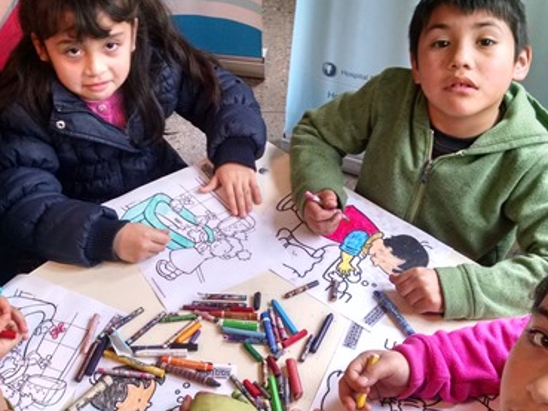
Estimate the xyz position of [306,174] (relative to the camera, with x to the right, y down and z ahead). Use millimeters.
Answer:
(57, -55, 1355)

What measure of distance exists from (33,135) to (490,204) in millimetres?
845

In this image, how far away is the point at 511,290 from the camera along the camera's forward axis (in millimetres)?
1160

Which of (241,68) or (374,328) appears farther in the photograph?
(241,68)

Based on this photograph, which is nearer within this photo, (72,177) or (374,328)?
(374,328)

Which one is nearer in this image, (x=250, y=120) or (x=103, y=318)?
(x=103, y=318)

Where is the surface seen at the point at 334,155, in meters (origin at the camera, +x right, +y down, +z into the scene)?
(0.12, -0.10, 1.46)

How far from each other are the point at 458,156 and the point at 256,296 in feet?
1.52

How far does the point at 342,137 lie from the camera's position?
1499 mm

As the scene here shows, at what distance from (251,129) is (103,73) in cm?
32

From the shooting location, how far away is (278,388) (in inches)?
40.3

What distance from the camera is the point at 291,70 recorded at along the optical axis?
233 cm

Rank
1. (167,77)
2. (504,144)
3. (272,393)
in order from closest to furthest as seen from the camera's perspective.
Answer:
(272,393)
(504,144)
(167,77)

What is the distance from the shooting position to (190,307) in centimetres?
114

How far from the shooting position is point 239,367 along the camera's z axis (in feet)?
3.45

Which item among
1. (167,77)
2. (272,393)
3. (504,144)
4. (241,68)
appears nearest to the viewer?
(272,393)

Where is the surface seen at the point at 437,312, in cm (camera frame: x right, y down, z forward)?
(24, 16, 113)

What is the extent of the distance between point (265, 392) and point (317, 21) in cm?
143

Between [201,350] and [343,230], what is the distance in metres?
0.35

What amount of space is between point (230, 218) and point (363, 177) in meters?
0.34

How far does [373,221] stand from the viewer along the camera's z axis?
1314 millimetres

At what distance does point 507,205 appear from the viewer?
4.44 feet

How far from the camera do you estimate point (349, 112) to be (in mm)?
1508
